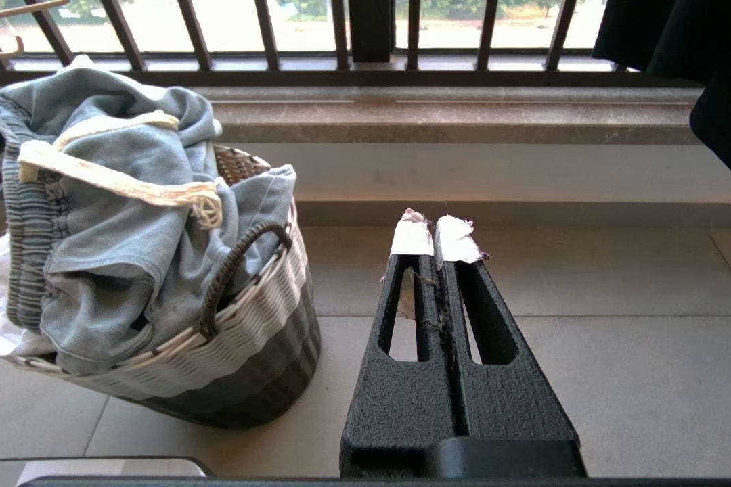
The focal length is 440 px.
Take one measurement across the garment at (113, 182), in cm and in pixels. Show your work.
Actual size ≈ 31.9 cm
Opposite edges: (7, 305), (192, 92)
Apparent size = √((192 − 7)² + (305 − 92)²) = 282 px
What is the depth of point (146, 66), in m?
0.812
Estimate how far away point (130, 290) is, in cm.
41.9
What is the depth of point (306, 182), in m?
0.932
